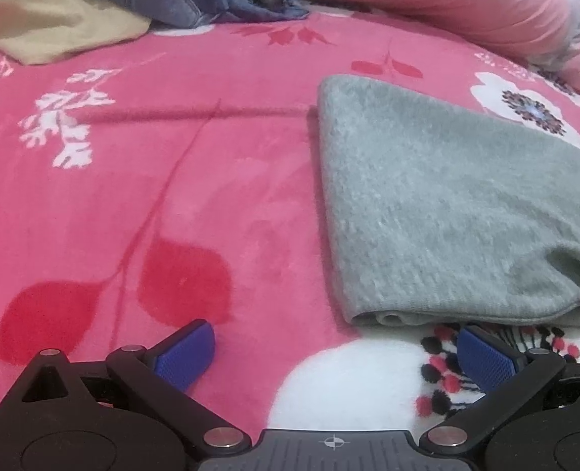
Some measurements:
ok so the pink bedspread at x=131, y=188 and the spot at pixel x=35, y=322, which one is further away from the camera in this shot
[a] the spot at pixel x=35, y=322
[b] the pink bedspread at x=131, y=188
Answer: [b]
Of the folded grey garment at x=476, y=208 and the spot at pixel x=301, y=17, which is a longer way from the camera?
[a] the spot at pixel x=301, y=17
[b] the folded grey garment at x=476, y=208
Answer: [a]
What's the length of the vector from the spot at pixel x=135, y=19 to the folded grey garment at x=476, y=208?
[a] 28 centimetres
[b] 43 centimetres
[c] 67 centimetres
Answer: [b]
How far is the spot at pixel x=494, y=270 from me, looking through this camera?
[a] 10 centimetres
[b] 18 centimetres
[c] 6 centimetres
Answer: [b]
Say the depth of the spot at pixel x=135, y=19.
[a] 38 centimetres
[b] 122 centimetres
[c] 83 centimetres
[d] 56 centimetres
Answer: [a]
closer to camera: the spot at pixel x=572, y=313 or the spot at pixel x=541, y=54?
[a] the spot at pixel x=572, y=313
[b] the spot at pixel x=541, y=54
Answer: [a]
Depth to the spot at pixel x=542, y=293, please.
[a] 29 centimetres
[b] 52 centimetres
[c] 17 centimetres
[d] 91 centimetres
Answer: [c]
